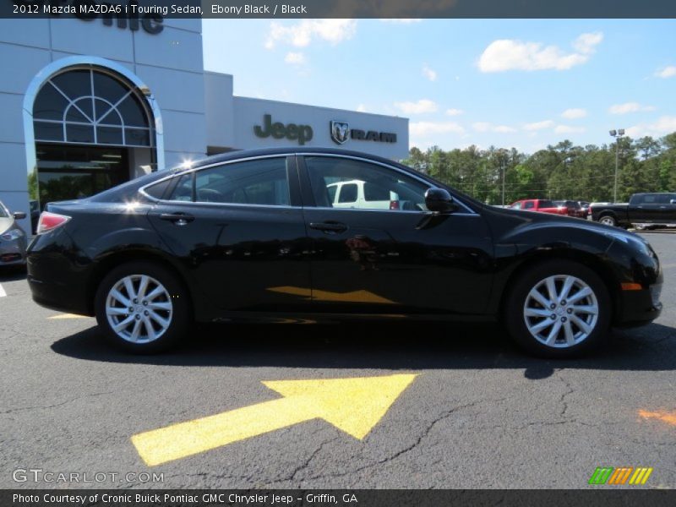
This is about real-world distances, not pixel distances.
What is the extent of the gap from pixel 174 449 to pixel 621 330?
164 inches

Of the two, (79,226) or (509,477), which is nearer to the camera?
(509,477)

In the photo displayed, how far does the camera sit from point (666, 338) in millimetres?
4383

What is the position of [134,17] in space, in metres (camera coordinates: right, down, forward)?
(-6.66, -7.74, 16.41)

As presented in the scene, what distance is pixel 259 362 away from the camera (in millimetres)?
3744

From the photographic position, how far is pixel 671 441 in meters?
2.55

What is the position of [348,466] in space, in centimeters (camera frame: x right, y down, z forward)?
(5, 98, 230)

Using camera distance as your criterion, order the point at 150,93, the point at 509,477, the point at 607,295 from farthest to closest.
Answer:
the point at 150,93, the point at 607,295, the point at 509,477

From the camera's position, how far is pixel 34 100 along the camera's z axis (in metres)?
14.7

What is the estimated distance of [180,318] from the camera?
12.7ft

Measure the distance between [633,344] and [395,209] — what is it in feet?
7.73

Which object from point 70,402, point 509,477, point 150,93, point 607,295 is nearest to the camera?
point 509,477

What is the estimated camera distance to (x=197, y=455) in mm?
2414

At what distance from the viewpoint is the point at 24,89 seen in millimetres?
14523

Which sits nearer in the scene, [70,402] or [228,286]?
[70,402]

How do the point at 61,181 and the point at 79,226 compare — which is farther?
the point at 61,181

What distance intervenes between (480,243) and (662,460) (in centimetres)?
180

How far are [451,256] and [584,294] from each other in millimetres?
1019

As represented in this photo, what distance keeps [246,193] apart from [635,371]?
316 cm

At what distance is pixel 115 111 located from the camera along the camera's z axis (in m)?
16.3

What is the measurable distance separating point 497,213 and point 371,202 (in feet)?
3.21

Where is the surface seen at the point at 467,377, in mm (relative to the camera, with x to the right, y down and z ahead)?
(888, 848, 3426)

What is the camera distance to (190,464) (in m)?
2.33
